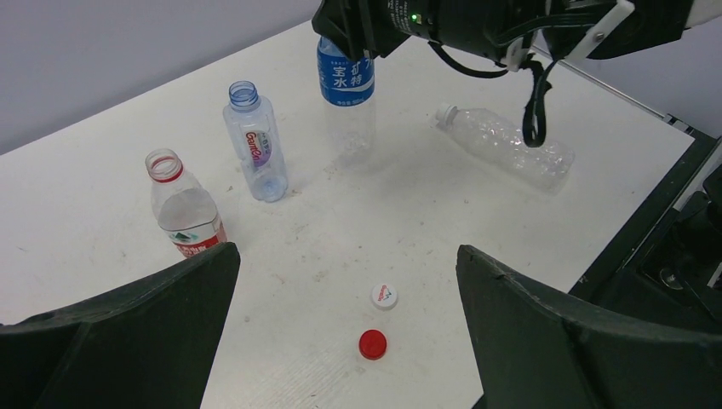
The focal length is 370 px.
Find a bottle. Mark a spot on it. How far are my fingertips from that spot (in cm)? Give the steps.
Where the fingertips would meet: pixel (346, 251), depth ≈ 14.9 cm
Bottle: pixel (249, 117), depth ≈ 40.0 cm
Forward = object depth − fingertip depth = 40.0 − 14.9 = 25.1 cm
Right of the fingertips ≈ -11.4 cm
Down from the fingertips ≈ -11.7 cm
Distance = √(forward² + right² + down²) = √(25.1² + (-11.4)² + (-11.7)²) = 29.9 cm
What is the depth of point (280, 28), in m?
0.77
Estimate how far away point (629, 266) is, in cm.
49.0
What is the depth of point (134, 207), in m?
0.52
